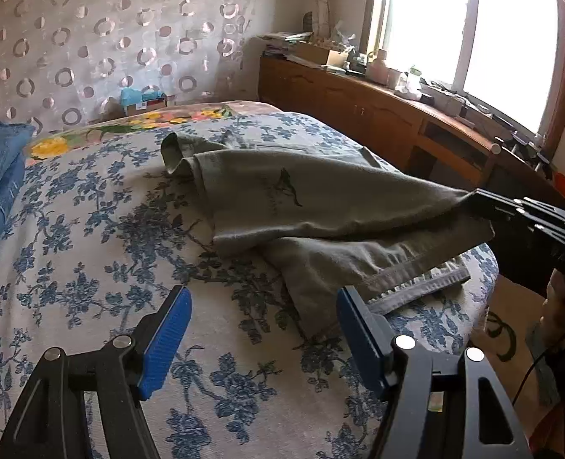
Query: Please identify which of point (212, 207) and point (368, 19) is nearest the camera.
Result: point (212, 207)
Query: Quick one: depth of point (276, 132)? (Unit: metres) Digits only.
Result: 0.403
Query: please estimate depth for point (454, 310)
(Unit: metres) Digits only.
Result: 0.187
Query: Can you tell how far point (71, 273) is from the camera? (Unit: metres) Digits only.
Result: 0.155
Query: Along the viewing direction, how far away is point (65, 342)? (Unit: metres) Digits only.
Result: 0.115
